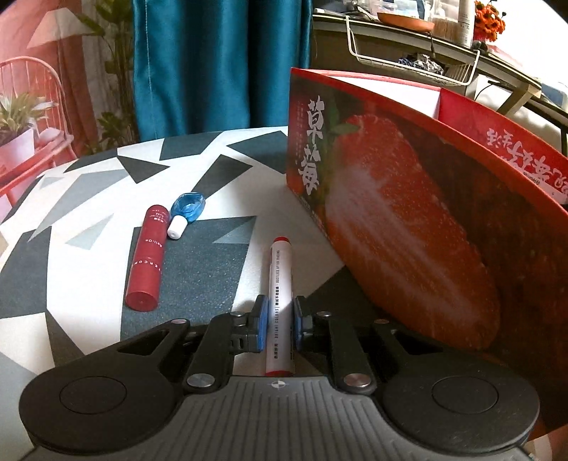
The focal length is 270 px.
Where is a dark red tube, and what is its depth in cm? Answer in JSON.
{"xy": [142, 292], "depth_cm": 15.4}
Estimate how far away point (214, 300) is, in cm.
17.7
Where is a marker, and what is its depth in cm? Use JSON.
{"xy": [279, 338], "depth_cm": 11.9}
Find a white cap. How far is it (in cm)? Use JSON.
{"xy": [178, 225], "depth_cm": 21.8}
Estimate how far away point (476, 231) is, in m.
0.082
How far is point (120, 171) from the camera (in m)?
0.326
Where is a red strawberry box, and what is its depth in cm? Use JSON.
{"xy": [438, 200], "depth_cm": 10.0}
